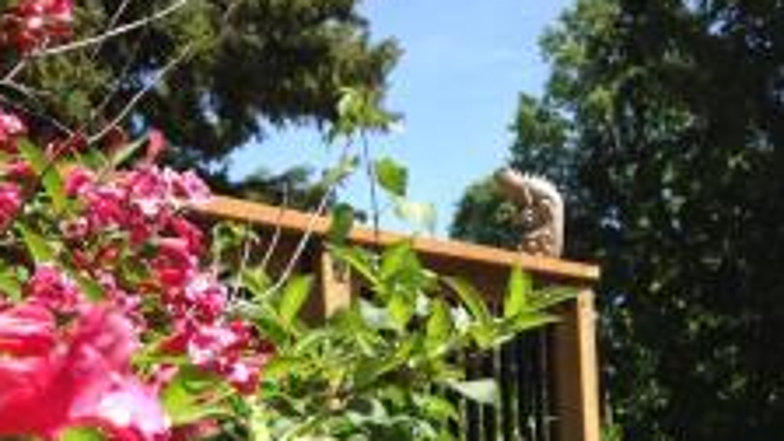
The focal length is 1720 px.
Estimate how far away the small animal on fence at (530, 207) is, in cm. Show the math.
Edges: (520, 170), (547, 257)
Actual size ≈ 34.2 cm
Size in the image = √((547 − 520)² + (257 − 170)²) = 91 px
Depth = focal length × actual size ÷ size in the image = 1720 × 34.2 ÷ 91 = 646.4 cm
